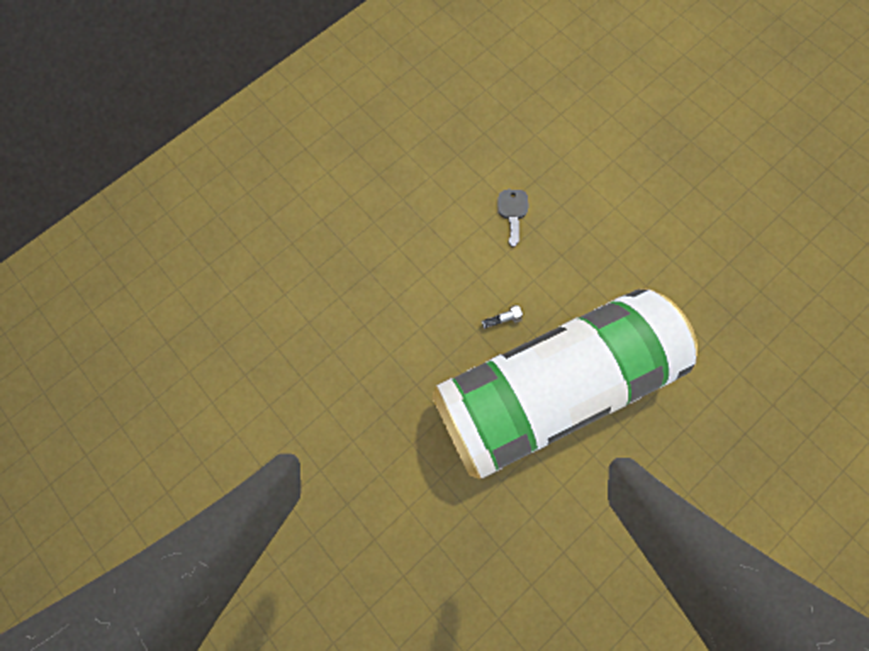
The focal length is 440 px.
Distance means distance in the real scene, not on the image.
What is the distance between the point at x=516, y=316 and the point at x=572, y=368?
6.1cm
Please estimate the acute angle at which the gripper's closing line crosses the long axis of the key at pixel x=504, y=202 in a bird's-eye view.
89°
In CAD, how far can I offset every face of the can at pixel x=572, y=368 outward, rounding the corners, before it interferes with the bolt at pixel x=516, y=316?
2.1cm
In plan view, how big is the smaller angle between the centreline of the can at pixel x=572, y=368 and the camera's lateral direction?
26°
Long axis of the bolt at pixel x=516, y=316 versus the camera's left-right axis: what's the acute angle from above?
19°
